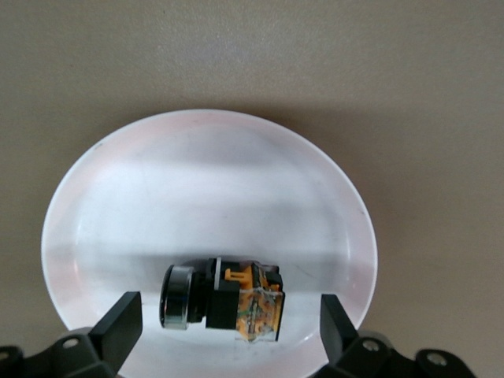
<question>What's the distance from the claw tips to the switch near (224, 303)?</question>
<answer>0.2 in from the fingertips.</answer>
